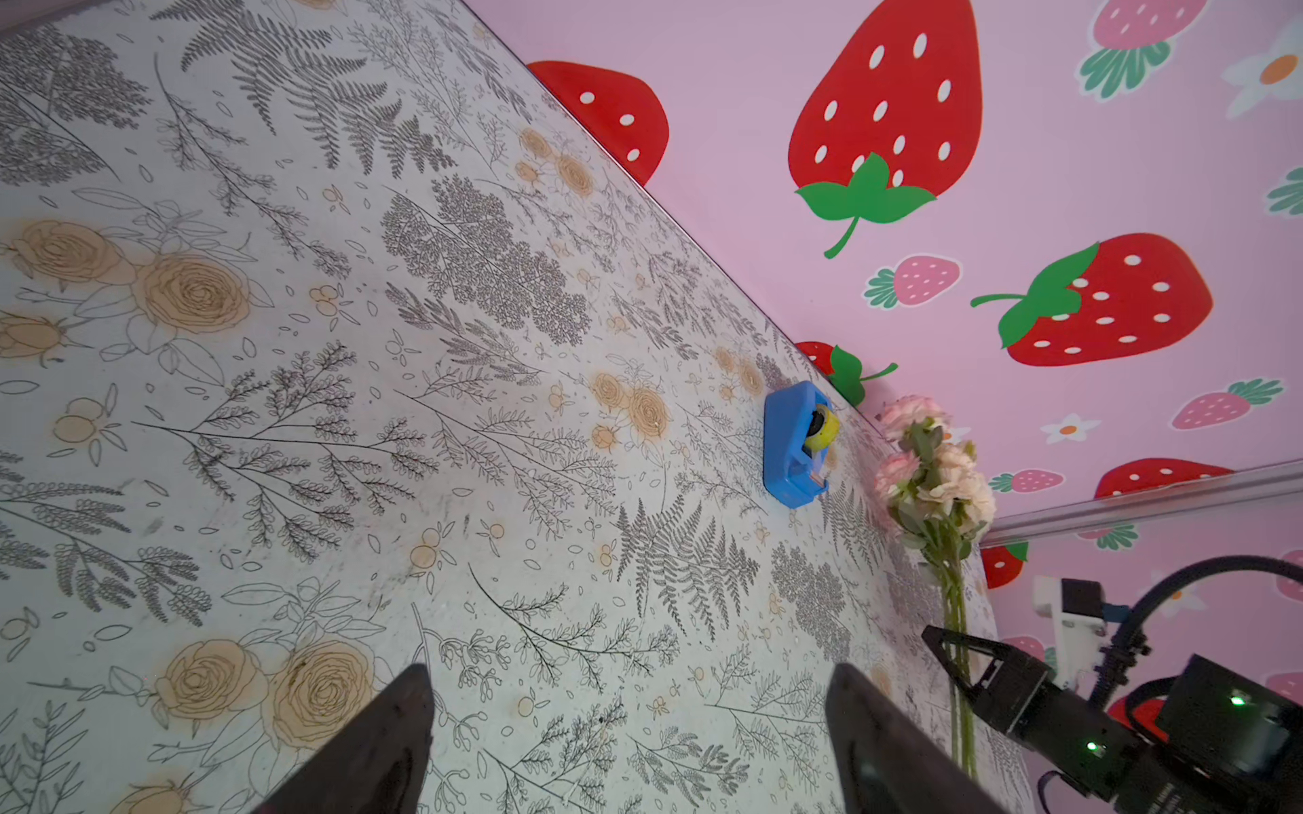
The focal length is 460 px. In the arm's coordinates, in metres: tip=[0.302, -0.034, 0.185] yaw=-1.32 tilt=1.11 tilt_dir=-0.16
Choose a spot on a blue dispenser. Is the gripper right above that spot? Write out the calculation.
Blue dispenser: at (797, 443)
Where the gripper would land: (410, 684)
Offset right in the image ≈ 0.293 m
Offset up in the image ≈ 0.186 m
Image right, in the arm's axes = (cos(yaw), sin(yaw)) = (cos(-1.32), sin(-1.32)) = (0.248, -0.969)
Image up, in the arm's axes = (-sin(yaw), cos(yaw)) = (0.969, 0.248)
Move = offset right × image right + offset up × image up = 0.293 × (0.248, -0.969) + 0.186 × (0.969, 0.248) = (0.253, -0.238) m
Target = tip + move = (0.302, -0.034) + (0.253, -0.238) = (0.555, -0.272) m
Length of the move = √(0.253² + (-0.238)²) = 0.347 m
Lined up (within 0.02 m)? 0.347 ≥ 0.02, so no
